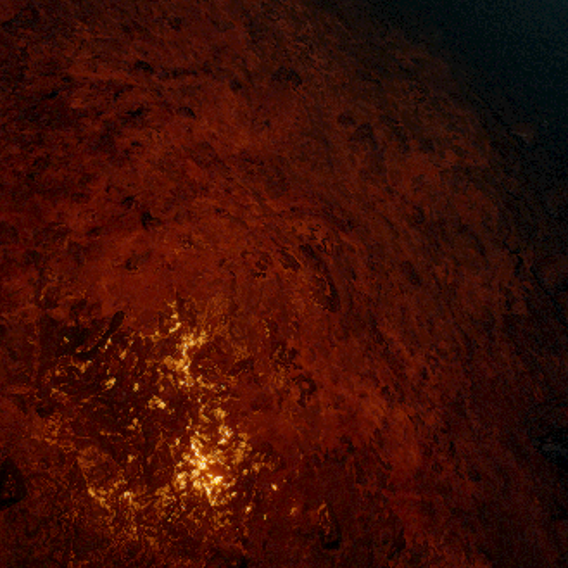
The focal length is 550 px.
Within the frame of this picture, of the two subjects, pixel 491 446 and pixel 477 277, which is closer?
pixel 491 446

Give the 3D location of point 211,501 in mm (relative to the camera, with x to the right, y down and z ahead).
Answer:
(-289, 859, 2104)

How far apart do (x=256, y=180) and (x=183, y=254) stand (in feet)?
3.35

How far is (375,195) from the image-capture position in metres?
4.03

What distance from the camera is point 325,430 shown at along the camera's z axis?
2.46m

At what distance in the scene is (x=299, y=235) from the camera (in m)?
3.20

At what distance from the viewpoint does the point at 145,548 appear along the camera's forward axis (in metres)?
1.87

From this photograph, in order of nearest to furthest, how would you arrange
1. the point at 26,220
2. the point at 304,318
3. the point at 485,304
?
1. the point at 26,220
2. the point at 304,318
3. the point at 485,304

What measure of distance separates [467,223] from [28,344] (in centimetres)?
328

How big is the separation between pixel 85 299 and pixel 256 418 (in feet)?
2.97

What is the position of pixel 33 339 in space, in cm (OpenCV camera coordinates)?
(-105, 23, 218)

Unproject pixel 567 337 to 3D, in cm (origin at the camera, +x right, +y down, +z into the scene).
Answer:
(196, 40, 422)

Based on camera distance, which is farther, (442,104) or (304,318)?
(442,104)

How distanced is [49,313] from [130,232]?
552 mm

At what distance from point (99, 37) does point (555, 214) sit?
3856 millimetres

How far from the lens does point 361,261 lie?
11.6 ft

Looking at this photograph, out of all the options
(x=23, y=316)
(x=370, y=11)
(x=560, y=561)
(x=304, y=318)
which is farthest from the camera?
(x=370, y=11)

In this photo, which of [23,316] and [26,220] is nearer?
[23,316]

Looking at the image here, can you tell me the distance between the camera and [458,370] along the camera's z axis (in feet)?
11.4

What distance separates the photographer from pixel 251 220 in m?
2.98

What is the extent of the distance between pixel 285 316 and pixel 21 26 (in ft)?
7.27

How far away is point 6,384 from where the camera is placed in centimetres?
200

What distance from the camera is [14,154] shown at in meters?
2.54
